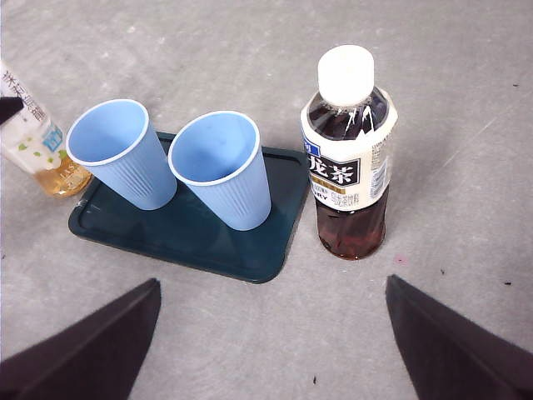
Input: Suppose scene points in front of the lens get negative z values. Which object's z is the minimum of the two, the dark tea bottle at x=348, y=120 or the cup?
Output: the cup
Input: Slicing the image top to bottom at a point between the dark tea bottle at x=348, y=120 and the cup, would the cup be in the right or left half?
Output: left
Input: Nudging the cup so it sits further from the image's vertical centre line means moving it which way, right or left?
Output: left
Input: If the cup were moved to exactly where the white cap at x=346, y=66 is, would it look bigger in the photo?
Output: yes
